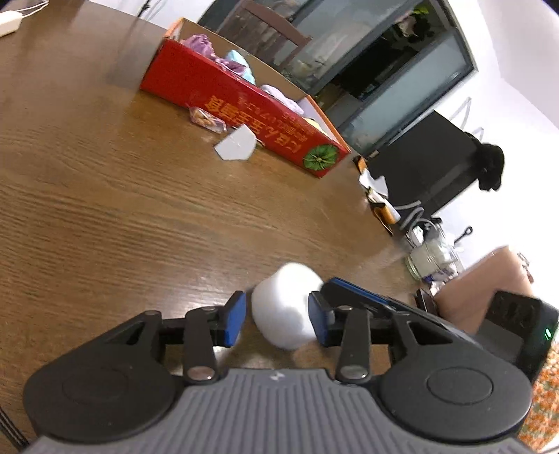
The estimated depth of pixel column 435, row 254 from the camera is 50.8 centimeters.
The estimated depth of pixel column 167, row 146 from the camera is 22.0 centimeters.
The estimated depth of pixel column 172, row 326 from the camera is 9.0 centimeters.
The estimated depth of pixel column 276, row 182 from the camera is 32.0 centimeters.
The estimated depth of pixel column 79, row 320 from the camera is 9.8 centimeters.
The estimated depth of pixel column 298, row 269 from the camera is 18.8 centimeters.
